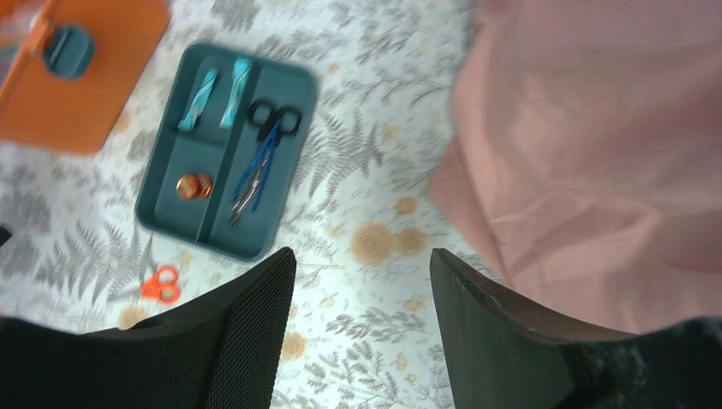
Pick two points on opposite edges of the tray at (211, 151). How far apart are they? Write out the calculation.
Real size ≈ 21.4 cm
Opposite edges: (197, 245), (255, 57)
Size in pixels = sqrt((255 - 197)^2 + (245 - 57)^2) = 197 px
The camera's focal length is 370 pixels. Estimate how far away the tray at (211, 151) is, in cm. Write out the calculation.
Distance = focal length * real size / size in pixels = 370 * 21.4 / 197 = 40.2 cm
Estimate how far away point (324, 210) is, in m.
0.405
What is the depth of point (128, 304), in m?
0.423
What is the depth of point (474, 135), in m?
0.346
